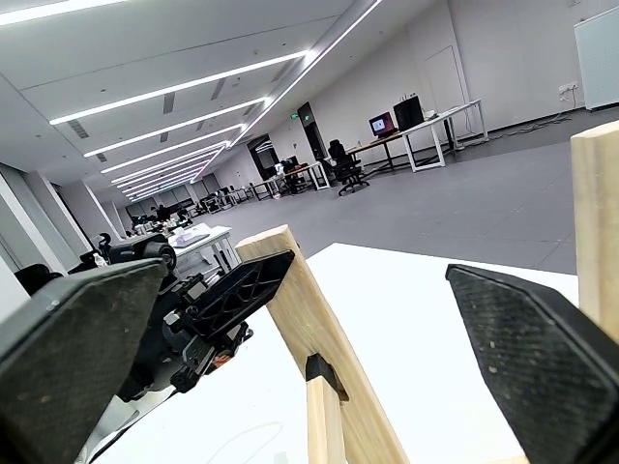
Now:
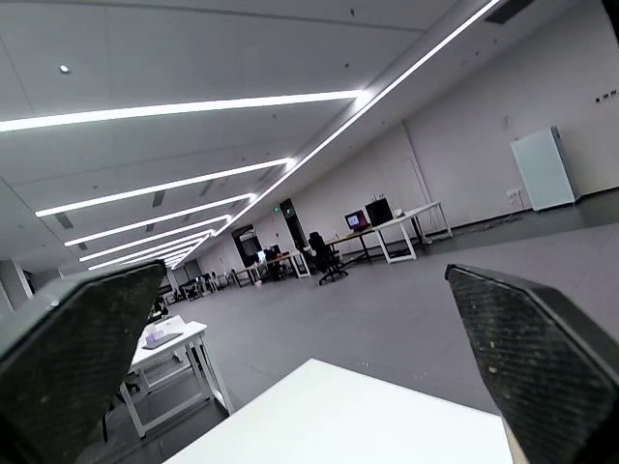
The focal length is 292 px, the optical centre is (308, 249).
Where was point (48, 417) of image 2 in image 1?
on the gripper
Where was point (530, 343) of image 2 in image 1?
on the gripper
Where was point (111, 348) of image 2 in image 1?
on the gripper
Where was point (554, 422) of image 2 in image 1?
on the gripper
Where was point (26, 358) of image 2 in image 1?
on the gripper
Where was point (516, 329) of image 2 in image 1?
on the gripper
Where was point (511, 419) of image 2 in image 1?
on the gripper
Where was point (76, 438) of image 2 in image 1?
on the gripper
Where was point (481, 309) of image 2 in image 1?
on the gripper
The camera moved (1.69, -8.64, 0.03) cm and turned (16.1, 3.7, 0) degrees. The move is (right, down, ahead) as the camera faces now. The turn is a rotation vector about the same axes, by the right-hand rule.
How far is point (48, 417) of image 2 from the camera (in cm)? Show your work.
Same point in image 1: it moves with the camera, so can't triangulate
Estimated depth ≈ 5.2 cm
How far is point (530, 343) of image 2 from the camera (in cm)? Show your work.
Same point in image 1: it moves with the camera, so can't triangulate
Estimated depth ≈ 6.2 cm
